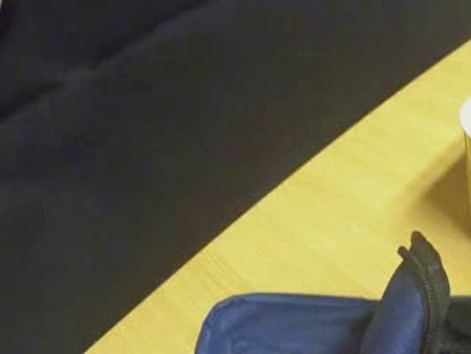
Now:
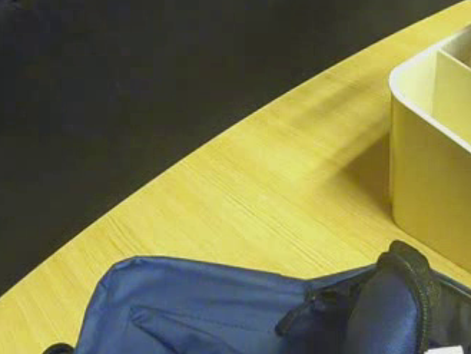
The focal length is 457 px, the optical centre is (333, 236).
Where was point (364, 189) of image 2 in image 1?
[446, 214]
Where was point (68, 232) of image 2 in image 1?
[168, 268]
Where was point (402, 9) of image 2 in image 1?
[464, 22]
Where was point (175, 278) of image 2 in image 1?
[271, 310]
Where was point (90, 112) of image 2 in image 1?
[179, 160]
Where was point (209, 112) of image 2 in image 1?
[292, 146]
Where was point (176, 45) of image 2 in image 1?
[252, 90]
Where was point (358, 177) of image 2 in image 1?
[440, 201]
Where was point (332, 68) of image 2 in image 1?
[403, 90]
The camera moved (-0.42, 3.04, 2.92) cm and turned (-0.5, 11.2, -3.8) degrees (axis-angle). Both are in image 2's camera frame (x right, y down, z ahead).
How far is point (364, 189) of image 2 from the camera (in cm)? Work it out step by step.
Same point in image 1: (446, 214)
Lens distortion: too large to triangulate
Depth ≈ 54.2 cm
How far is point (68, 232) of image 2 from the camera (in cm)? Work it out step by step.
Same point in image 1: (168, 268)
Lens distortion: too large to triangulate
Depth ≈ 48.5 cm
